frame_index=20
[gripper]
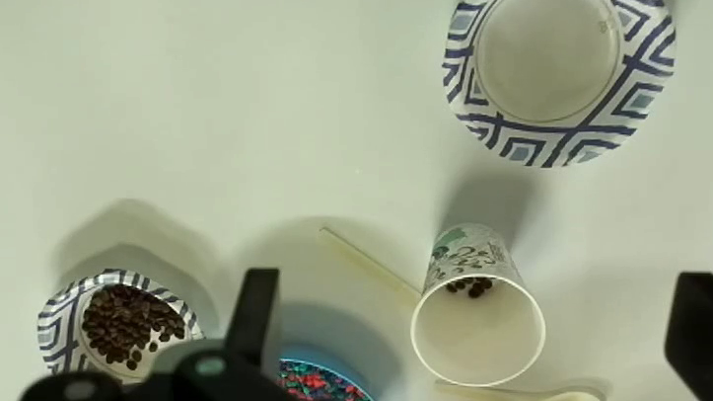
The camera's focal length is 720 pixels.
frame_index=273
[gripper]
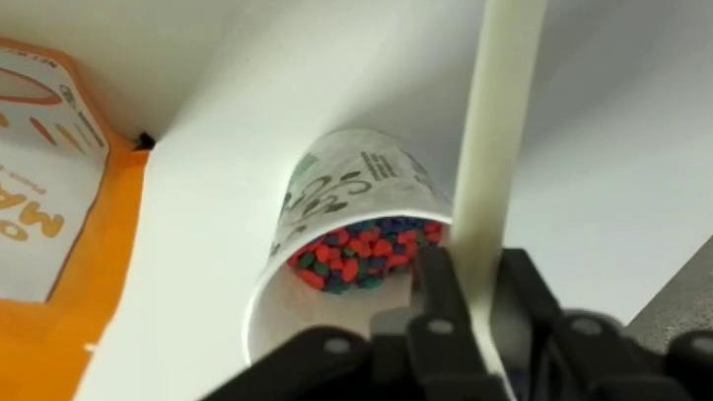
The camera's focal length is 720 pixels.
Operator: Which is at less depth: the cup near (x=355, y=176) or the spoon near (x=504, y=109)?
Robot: spoon
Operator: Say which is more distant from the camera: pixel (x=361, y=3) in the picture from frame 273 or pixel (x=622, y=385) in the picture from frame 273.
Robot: pixel (x=361, y=3) in the picture from frame 273
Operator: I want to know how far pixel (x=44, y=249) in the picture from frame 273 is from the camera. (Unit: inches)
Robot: 6.7
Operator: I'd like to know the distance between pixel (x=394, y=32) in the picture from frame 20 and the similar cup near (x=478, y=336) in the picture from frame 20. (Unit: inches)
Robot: 9.0
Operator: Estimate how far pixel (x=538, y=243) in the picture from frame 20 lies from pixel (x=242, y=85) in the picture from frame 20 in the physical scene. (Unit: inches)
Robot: 10.2
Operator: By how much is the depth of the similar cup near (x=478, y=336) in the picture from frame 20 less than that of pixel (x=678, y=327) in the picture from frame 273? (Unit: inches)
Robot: 33.2
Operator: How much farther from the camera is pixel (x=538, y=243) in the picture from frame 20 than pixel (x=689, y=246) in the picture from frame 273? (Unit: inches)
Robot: 8.6
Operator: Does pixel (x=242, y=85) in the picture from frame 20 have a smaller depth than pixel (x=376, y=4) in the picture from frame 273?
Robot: No
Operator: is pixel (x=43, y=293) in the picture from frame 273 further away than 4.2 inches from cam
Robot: Yes
